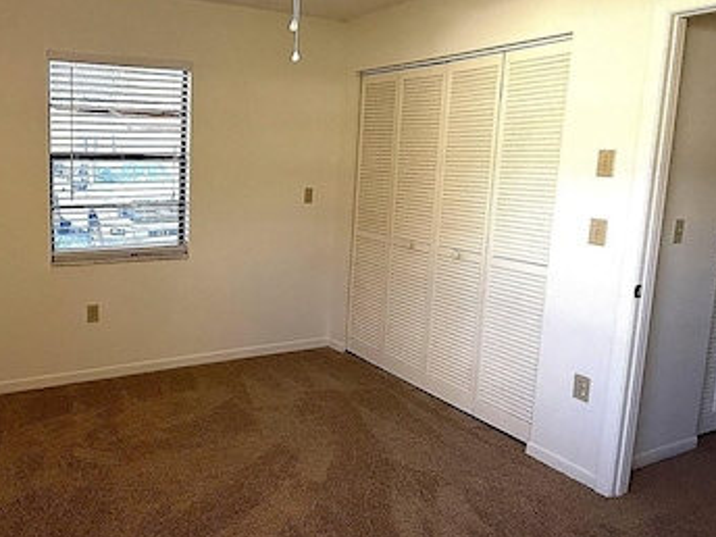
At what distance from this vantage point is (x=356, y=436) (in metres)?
3.26

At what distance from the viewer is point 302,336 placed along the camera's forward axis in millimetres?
4559

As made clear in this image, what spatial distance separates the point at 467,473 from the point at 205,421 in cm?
134

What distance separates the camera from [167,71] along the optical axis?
360 cm

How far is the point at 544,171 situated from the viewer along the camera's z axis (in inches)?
125

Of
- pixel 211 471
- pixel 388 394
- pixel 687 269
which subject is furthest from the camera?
pixel 388 394

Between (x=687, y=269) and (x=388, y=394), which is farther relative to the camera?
(x=388, y=394)

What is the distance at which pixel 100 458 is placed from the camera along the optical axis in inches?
107

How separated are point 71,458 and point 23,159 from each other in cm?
167

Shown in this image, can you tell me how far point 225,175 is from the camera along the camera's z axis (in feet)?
12.9

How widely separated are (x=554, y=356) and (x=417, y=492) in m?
0.95

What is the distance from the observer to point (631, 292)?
2827 mm

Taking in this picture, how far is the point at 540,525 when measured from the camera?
2.66 m

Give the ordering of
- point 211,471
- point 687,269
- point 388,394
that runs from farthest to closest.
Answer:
point 388,394 → point 687,269 → point 211,471

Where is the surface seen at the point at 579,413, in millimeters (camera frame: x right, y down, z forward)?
(974, 658, 3066)

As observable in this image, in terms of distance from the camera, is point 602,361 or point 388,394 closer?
point 602,361

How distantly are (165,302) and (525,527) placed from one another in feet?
7.81

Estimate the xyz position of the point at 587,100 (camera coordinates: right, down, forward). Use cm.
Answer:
(98, -75, 292)

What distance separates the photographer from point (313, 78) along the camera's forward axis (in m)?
4.24

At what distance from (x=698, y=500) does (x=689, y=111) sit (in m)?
1.70

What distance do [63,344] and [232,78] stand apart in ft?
6.56

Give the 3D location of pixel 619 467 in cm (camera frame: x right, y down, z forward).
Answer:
(109, 86, 295)

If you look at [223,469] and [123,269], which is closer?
[223,469]
